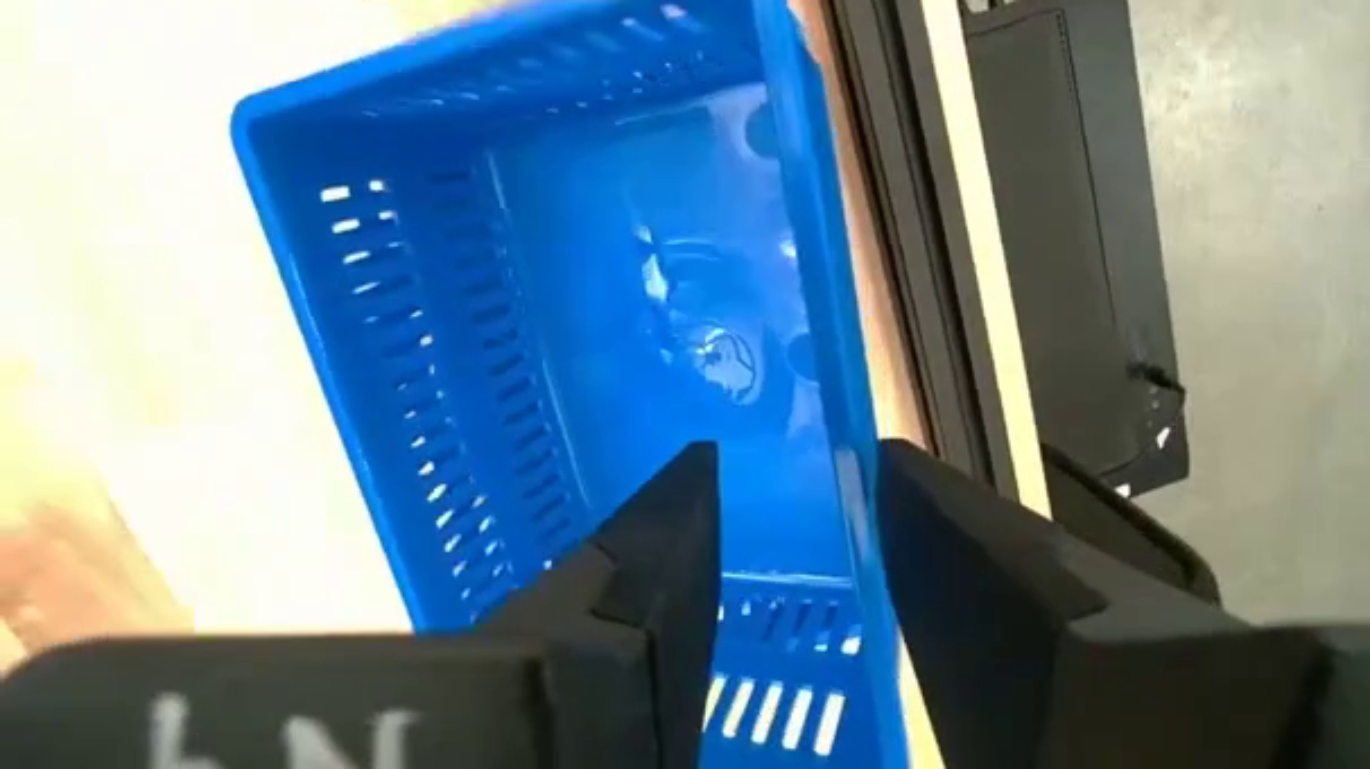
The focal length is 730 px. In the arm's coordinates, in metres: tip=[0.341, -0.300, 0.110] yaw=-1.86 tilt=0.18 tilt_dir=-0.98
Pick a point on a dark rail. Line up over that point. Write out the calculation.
Dark rail: at (925, 227)
Going straight down, the gripper lands at: (733, 374)
Error right in the image ~ 0.057 m
Error up in the image ~ 0.035 m
Image right, in the arm's axes = (cos(yaw), sin(yaw)) = (cos(-1.86), sin(-1.86)) = (-0.285, -0.958)
Image up, in the arm's axes = (-sin(yaw), cos(yaw)) = (0.958, -0.285)
Move = error right * image right + error up * image up = 0.057 * (-0.285, -0.958) + 0.035 * (0.958, -0.285) = (0.017, -0.065) m
Goal = tip + move = (0.341, -0.300) + (0.017, -0.065) = (0.358, -0.365) m
Length of the move = sqrt(0.017**2 + (-0.065)**2) = 0.067 m
Lined up already (within 0.02 m)? 0.067 >= 0.02, so no
